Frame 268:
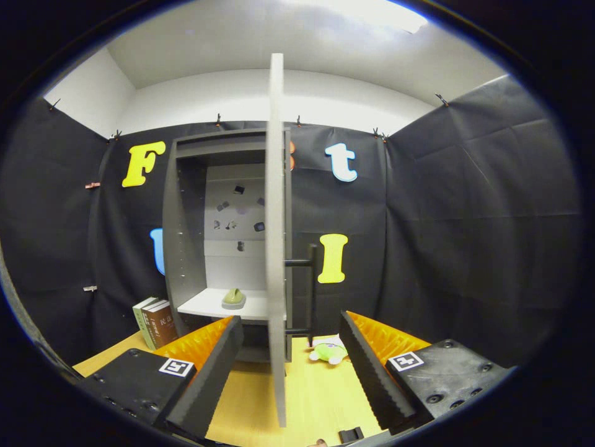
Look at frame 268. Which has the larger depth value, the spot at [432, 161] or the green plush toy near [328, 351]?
the spot at [432, 161]

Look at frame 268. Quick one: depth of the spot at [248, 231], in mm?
820 millimeters

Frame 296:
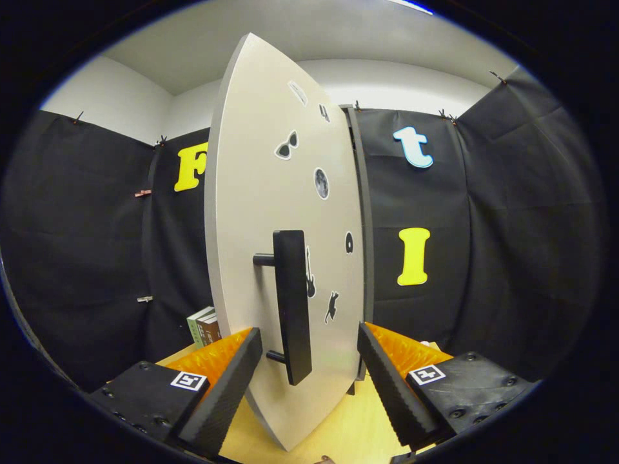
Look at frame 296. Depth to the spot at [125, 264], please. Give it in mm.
808 millimeters

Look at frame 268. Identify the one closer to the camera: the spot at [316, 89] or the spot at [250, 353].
the spot at [250, 353]

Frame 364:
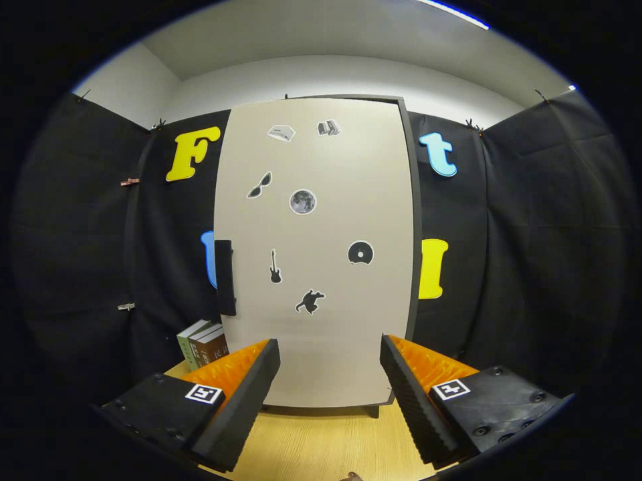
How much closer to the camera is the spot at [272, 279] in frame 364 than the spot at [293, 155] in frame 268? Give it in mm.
783 millimeters

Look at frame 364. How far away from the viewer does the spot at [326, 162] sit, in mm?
352 millimeters

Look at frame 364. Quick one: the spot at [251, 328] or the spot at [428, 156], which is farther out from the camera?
the spot at [428, 156]

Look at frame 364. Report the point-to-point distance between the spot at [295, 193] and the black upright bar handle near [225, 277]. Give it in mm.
198 millimeters

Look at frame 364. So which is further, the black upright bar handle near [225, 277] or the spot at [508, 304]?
the spot at [508, 304]

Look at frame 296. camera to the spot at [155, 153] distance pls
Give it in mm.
1058 millimeters

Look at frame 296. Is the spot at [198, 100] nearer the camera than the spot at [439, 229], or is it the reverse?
the spot at [439, 229]

